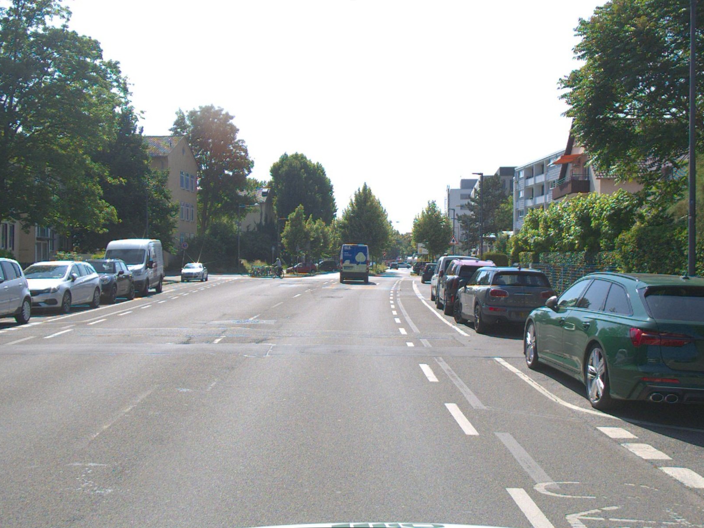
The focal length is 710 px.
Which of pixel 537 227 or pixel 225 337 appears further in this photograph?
pixel 537 227

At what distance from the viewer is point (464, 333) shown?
14820 mm

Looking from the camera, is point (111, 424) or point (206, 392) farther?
point (206, 392)

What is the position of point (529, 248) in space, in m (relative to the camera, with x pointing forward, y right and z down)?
(39.81, 9.96, -0.84)

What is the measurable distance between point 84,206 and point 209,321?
925 inches

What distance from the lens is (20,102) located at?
32981 millimetres

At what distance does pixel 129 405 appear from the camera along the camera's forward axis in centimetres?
729

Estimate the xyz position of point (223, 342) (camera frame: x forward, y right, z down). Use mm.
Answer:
(12670, -2286, 1338)

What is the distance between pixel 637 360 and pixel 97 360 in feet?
24.3

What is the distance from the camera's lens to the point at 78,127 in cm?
3431

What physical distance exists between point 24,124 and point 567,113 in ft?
86.1

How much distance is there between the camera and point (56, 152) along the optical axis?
34.4 meters

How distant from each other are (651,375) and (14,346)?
1026 cm

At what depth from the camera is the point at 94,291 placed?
910 inches

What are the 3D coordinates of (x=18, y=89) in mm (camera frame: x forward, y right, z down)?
(34978, -16466, -8187)

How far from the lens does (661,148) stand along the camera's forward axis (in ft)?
60.3

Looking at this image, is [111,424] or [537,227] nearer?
[111,424]

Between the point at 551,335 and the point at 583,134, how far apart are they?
12340mm

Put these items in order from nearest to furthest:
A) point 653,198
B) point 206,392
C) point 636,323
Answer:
point 636,323 → point 206,392 → point 653,198

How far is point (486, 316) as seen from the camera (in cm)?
1563

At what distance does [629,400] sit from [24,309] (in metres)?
14.7

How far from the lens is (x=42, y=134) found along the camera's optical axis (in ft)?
112

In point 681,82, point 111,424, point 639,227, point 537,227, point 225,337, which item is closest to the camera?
point 111,424
